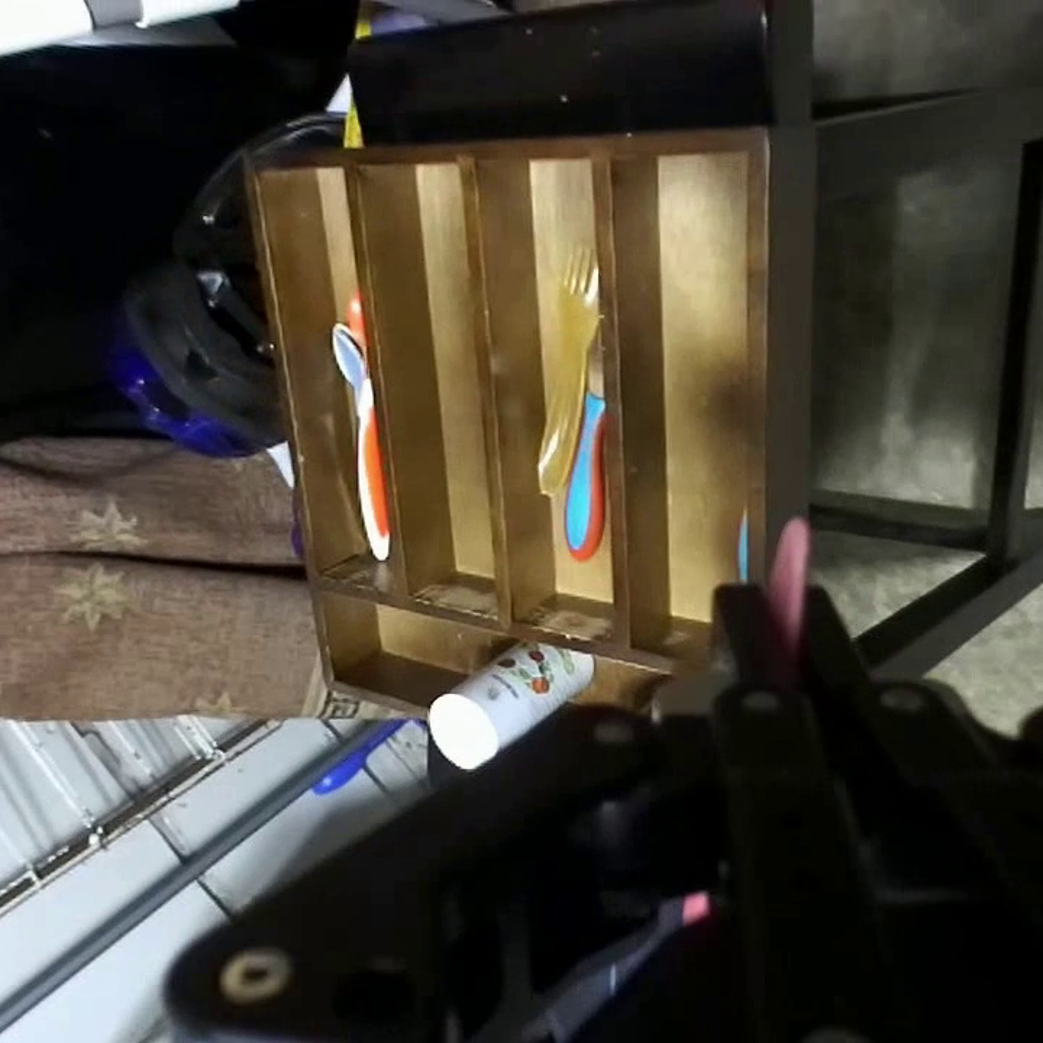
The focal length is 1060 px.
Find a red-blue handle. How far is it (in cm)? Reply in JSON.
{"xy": [584, 484], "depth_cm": 52.5}
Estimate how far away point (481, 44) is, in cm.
49.8
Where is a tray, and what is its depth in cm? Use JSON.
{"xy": [552, 147], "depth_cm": 46.5}
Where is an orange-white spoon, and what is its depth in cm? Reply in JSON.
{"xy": [373, 471], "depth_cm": 59.1}
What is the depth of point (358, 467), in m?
0.611
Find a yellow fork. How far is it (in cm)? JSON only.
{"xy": [570, 378], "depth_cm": 52.0}
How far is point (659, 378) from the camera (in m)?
0.495
